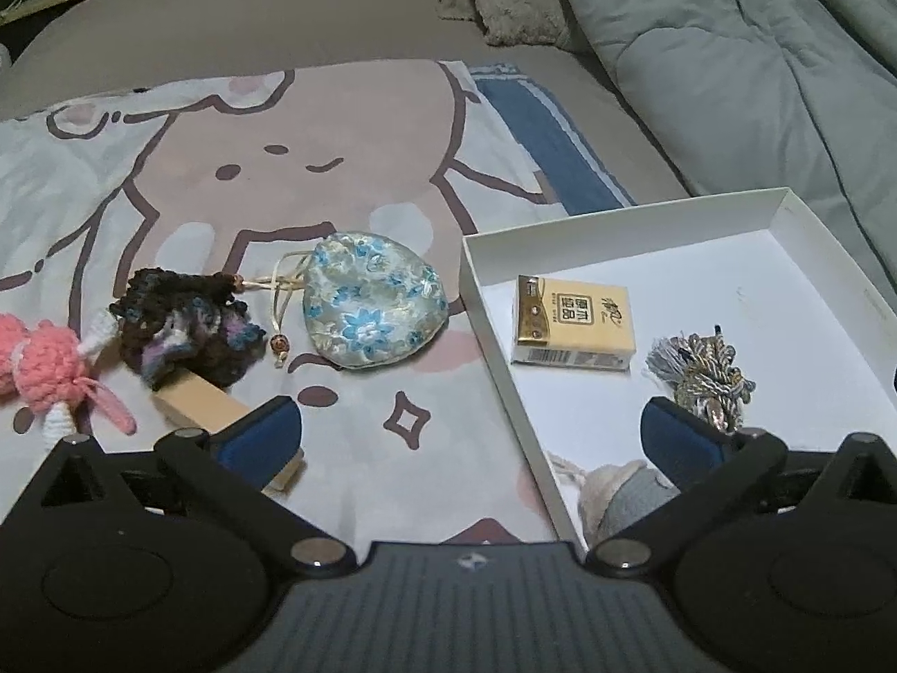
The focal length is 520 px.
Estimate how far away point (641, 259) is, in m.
0.39
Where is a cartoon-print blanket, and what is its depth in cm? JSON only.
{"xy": [47, 208], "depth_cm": 34.5}
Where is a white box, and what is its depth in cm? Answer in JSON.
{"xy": [750, 261], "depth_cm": 39.9}
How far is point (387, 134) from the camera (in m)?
0.45
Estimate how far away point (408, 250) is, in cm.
34.3
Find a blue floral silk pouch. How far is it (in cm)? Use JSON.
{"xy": [374, 302], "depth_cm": 31.0}
